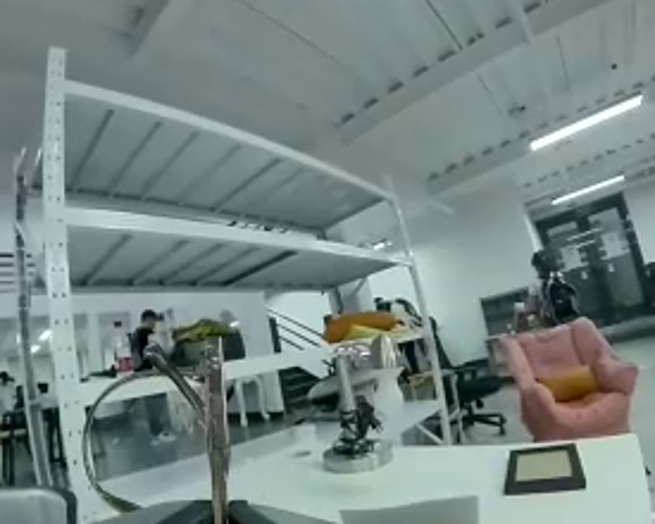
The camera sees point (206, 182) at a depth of 1.6m.
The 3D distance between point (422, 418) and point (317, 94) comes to 2.4m.
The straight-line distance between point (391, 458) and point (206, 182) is 1.4m.
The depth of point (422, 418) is 1.7m.
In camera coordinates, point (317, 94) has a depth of 2.8m.
